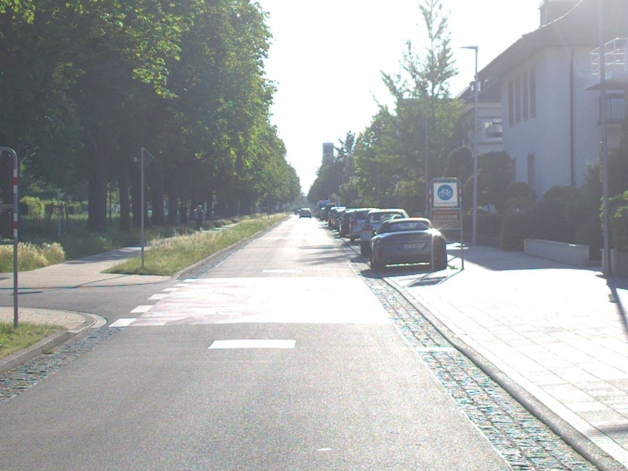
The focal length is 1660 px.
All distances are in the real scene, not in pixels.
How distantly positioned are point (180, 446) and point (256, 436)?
71 cm

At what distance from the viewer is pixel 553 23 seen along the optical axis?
62.6m

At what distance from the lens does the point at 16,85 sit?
49974 mm

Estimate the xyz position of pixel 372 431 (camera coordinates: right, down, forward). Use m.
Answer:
(0.41, 1.36, 11.60)

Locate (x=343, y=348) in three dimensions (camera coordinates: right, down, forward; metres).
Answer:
(0.33, 1.26, 18.62)

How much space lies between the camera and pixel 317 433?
11354 mm

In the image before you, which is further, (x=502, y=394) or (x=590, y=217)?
(x=590, y=217)

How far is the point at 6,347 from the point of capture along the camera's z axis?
1782 centimetres

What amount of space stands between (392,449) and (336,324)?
11.4m

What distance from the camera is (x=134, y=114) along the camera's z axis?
71241 mm

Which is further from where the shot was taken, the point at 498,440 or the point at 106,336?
the point at 106,336

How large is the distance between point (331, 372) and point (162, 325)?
679 centimetres

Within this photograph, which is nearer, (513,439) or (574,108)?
(513,439)

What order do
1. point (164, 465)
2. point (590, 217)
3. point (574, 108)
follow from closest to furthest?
point (164, 465) → point (590, 217) → point (574, 108)

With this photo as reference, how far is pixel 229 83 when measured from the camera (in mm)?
68935

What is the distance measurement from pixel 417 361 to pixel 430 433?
5.64 meters

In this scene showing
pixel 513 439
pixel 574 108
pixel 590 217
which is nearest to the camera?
pixel 513 439

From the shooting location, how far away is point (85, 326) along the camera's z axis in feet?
71.2

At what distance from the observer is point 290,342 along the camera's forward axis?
19.3 meters

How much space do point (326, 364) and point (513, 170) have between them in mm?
48693

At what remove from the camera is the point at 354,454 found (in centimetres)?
1050

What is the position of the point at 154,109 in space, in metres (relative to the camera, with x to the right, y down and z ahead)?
(-7.04, -5.56, 73.38)

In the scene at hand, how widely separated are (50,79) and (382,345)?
106 ft
